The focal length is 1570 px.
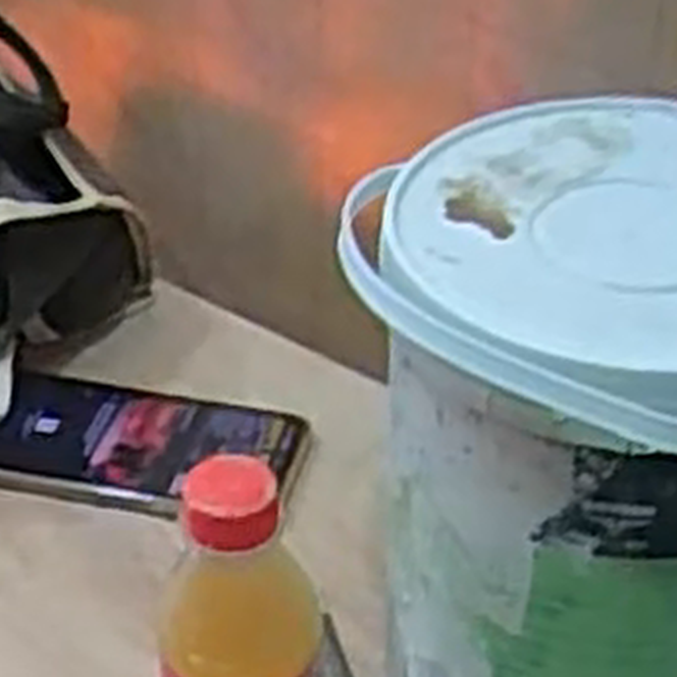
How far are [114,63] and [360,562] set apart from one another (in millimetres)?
396

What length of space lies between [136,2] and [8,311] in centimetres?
26.0

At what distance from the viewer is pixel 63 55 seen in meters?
0.96

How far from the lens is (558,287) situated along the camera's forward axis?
1.671ft

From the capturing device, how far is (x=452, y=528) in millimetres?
542

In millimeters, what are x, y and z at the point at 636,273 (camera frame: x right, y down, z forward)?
(97, -21, 519)

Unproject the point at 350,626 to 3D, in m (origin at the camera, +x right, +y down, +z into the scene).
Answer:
(0.005, 0.124, 0.666)

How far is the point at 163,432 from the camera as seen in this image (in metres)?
0.76

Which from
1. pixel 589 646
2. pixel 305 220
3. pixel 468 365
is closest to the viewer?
pixel 468 365

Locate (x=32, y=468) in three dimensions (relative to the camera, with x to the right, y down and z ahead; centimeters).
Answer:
(-14.6, 6.2, 74.2)

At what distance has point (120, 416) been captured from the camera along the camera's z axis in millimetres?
765

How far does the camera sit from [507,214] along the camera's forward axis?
544mm

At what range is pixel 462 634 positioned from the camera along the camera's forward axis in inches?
22.45

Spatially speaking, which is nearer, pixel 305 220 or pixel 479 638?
pixel 479 638

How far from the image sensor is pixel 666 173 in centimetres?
56.6

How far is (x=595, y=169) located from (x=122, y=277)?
0.31 meters

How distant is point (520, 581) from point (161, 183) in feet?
1.59

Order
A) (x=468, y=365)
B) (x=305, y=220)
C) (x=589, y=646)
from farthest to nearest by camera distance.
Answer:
1. (x=305, y=220)
2. (x=589, y=646)
3. (x=468, y=365)

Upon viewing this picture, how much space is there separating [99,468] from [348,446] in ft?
0.39

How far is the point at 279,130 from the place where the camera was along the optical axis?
34.51 inches

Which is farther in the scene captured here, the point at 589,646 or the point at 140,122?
the point at 140,122

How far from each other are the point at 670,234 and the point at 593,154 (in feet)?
0.18

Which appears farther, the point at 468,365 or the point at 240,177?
the point at 240,177
